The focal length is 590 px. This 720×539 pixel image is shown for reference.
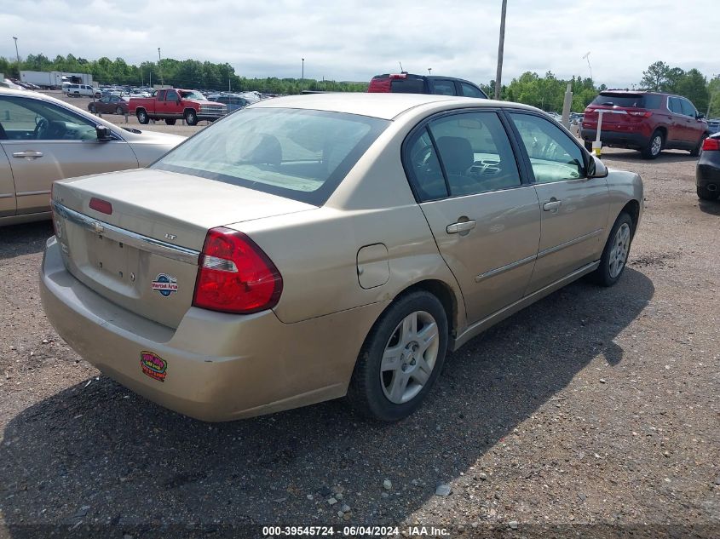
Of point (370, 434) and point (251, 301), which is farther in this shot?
point (370, 434)

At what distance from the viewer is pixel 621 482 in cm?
269

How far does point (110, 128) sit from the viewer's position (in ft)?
22.0

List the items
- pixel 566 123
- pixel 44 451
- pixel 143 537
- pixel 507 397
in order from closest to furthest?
1. pixel 143 537
2. pixel 44 451
3. pixel 507 397
4. pixel 566 123

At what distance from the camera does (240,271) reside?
2254 millimetres

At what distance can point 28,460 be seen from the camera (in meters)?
2.67

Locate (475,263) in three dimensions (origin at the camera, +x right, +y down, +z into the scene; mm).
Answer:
(644, -33, 3289)

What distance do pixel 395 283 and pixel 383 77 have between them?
1260cm

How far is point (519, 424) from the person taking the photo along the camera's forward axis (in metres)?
3.12

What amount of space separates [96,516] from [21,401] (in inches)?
44.4

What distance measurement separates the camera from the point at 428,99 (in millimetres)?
3527

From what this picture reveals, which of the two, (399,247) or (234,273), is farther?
(399,247)

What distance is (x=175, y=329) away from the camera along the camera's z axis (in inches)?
95.1

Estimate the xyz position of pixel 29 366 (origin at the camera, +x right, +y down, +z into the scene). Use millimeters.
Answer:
(-1953, 574, 3498)

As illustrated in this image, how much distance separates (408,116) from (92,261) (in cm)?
175

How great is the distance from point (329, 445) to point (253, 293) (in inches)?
39.7

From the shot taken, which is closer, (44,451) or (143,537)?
(143,537)

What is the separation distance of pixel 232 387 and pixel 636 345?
3.04 m

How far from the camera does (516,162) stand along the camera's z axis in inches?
149

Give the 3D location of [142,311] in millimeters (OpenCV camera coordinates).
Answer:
(-939, 180, 2559)

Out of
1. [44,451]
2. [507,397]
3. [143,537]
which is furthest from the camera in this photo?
[507,397]

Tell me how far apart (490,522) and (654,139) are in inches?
642

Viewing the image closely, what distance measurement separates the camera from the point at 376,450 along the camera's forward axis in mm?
2852
